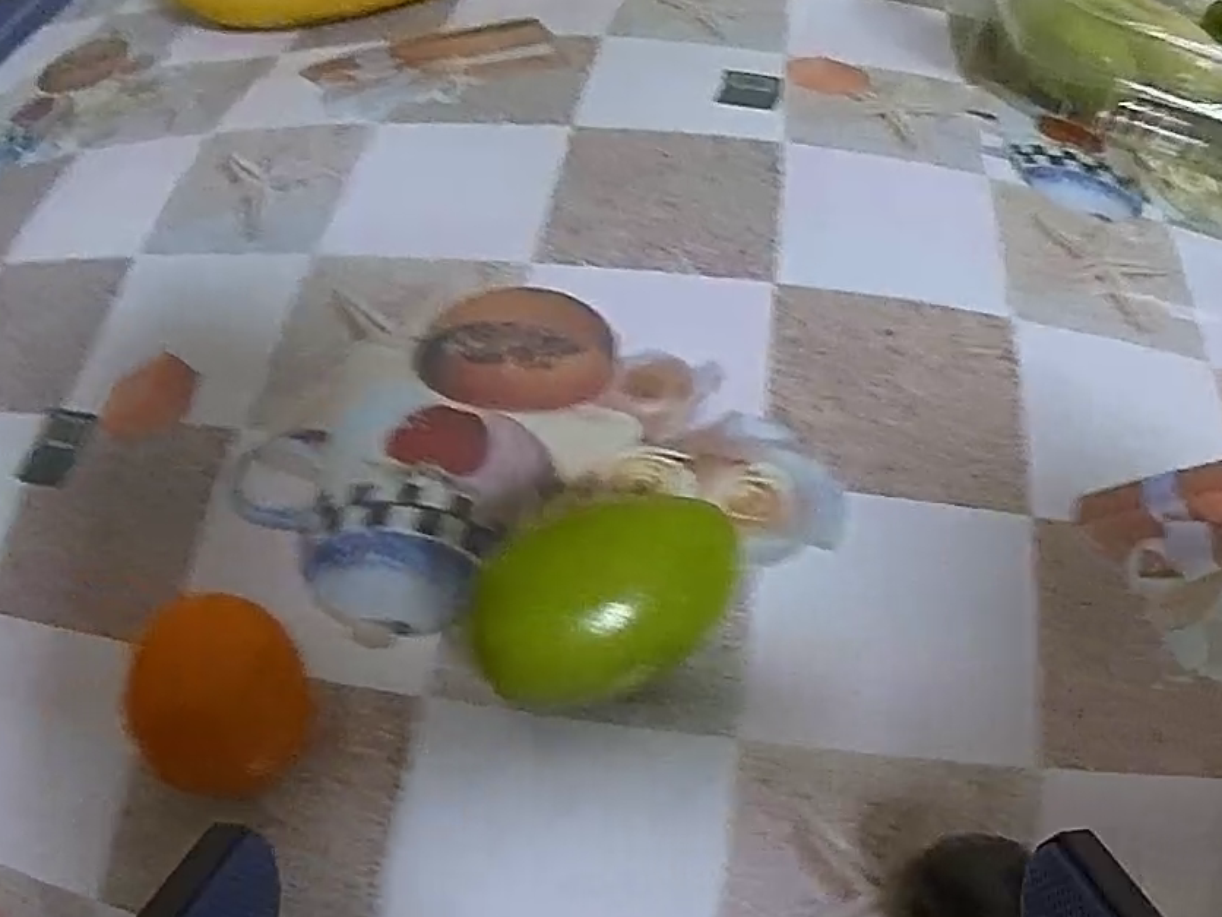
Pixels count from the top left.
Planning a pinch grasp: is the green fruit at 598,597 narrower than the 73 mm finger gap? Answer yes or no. yes
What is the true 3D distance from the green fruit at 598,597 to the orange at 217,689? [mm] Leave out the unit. 72
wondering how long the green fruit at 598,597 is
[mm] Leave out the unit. 50
